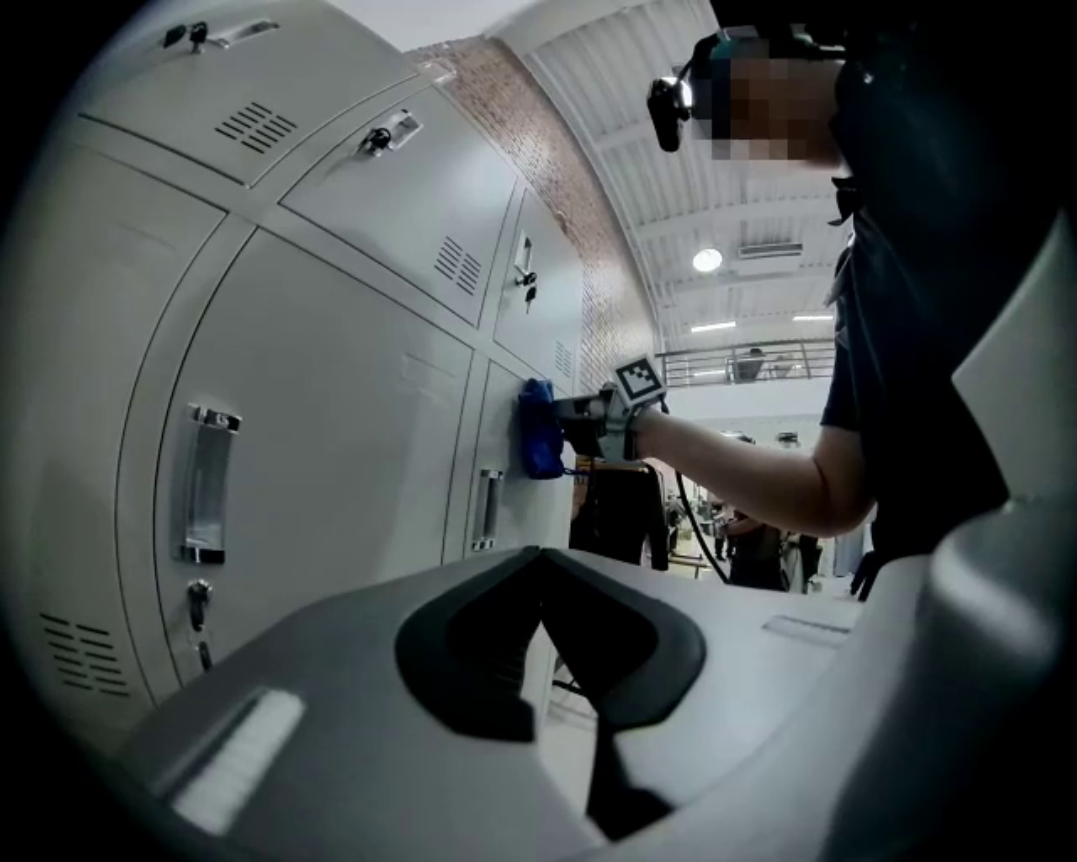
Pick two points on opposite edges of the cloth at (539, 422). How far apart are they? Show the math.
Physical size ≈ 15.2 cm
Endpoints: (538, 379), (542, 478)
Apparent size = sqrt((542 - 538)^2 + (478 - 379)^2) = 99 px
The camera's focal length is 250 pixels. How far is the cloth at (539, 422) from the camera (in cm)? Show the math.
Distance from the camera = focal length * physical size / apparent size = 250 * 15.2 / 99 = 38.4 cm
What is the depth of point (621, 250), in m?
3.269
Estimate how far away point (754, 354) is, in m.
3.968
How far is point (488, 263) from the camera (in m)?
0.334
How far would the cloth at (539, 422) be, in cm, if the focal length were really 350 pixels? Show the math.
Distance from the camera = focal length * physical size / apparent size = 350 * 15.2 / 99 = 53.7 cm
